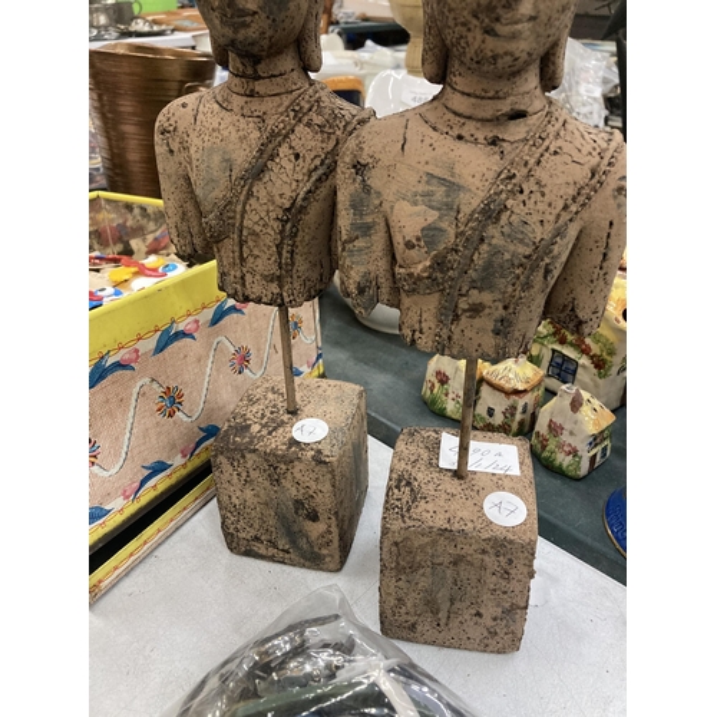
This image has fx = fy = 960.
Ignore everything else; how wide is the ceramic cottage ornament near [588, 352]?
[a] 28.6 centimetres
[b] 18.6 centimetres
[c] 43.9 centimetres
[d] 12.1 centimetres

d

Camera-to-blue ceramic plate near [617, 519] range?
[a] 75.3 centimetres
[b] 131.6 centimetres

a

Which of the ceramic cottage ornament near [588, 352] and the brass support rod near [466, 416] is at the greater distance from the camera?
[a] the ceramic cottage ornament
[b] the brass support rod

a

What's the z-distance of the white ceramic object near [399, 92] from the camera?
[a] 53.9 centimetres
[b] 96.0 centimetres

b

